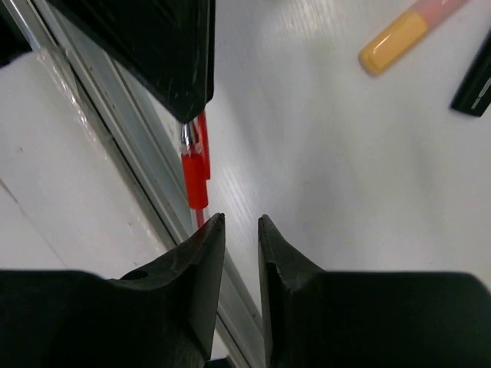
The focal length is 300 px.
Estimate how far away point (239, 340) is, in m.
0.393
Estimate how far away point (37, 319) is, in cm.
3.1
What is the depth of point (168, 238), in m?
0.344
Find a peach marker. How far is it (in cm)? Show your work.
Position in the image: (396, 40)
Opposite edges: (401, 15), (420, 39)
Size in the image = √((420 − 401)² + (39 − 15)²) = 31 px
Real size ≈ 2.2 cm
Depth = focal length × real size / size in the image = 300 × 2.2 / 31 = 21.3 cm
